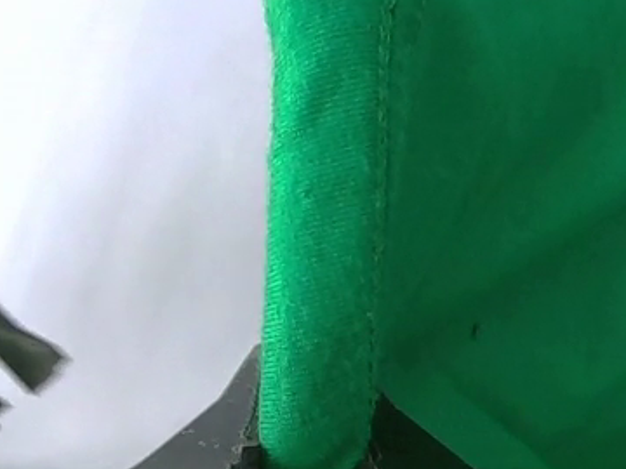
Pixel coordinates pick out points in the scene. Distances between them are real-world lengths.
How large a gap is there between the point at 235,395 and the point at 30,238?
757 millimetres

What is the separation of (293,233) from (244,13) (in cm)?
75.1

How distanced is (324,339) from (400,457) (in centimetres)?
1.8

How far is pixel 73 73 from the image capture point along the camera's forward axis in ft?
2.46

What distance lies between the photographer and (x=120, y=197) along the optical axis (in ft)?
2.68

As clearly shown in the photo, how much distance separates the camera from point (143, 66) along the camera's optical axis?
772 millimetres

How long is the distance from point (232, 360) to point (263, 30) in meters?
0.44

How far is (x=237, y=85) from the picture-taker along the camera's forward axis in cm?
81.7

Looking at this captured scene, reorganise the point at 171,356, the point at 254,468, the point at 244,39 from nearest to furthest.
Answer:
the point at 254,468
the point at 244,39
the point at 171,356

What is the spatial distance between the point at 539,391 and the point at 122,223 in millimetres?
697

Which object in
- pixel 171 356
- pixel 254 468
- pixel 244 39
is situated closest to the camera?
pixel 254 468

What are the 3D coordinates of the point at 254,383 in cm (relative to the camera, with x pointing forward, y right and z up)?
(11.5, -1.0, -2.5)

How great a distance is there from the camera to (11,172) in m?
0.77

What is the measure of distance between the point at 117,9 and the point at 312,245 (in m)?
0.73

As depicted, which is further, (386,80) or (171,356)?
(171,356)

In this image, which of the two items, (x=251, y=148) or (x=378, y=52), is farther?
(x=251, y=148)

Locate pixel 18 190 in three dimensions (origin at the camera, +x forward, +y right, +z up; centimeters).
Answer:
(77.3, -33.4, 4.9)

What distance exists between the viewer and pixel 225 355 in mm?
945

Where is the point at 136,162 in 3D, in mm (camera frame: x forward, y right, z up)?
(808, -208, 84)

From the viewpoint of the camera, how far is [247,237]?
89.1 cm

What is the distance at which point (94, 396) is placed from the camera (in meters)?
0.90

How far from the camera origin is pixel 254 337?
37.45 inches
